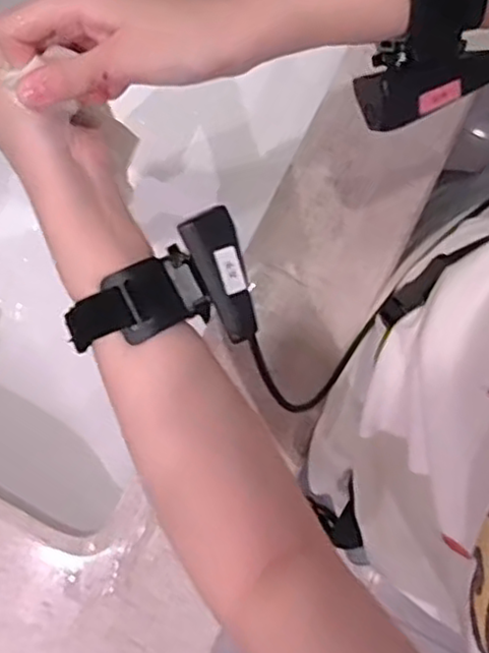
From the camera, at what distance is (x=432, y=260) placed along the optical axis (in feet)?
1.472

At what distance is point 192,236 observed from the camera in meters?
0.353

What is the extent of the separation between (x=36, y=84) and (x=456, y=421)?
255 millimetres

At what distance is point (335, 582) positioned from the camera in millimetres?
311

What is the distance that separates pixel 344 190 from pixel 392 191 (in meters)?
0.036

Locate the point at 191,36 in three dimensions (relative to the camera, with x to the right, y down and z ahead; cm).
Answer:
(-2.4, -13.1, 29.3)

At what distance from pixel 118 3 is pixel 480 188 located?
39.5 centimetres

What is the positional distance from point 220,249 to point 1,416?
1.149 ft

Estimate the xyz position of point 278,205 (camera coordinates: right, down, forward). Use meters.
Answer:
(0.025, -0.094, 0.518)

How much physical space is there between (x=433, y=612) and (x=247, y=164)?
1.294 feet

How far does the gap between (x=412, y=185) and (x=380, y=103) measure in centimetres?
18.3

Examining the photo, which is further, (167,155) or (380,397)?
(167,155)

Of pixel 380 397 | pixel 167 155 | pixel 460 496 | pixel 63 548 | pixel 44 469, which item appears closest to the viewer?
pixel 460 496

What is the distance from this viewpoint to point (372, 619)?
30.1 cm

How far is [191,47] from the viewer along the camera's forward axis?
0.965ft

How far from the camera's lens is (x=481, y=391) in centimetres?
33.7

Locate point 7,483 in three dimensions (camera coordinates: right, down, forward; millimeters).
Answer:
(-189, 121, 559)

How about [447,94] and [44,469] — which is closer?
[447,94]

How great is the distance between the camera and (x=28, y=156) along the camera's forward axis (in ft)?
1.068

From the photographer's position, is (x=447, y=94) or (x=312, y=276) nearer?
(x=447, y=94)

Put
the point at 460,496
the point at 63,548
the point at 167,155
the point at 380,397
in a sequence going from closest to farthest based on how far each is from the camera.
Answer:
the point at 460,496 < the point at 380,397 < the point at 63,548 < the point at 167,155

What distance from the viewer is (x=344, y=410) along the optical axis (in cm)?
48.5

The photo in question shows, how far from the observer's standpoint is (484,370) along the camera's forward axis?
340 mm
